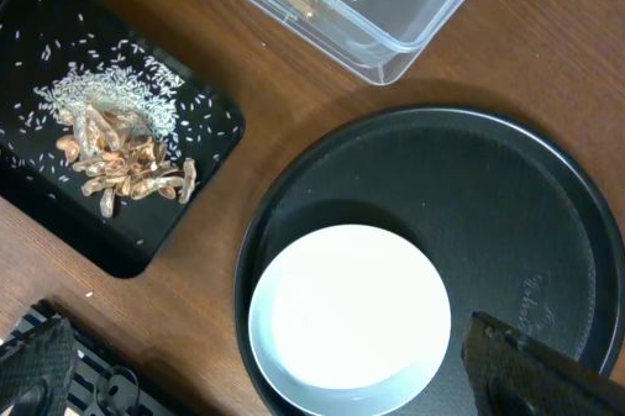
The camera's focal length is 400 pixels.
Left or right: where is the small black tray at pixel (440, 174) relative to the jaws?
right
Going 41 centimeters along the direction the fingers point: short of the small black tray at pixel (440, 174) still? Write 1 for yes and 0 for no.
0
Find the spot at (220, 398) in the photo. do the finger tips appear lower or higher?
higher
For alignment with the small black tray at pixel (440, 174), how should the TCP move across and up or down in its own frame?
right: 15.8 centimeters / down: 7.8 centimeters
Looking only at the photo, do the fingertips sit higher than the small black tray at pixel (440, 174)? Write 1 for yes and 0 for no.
0
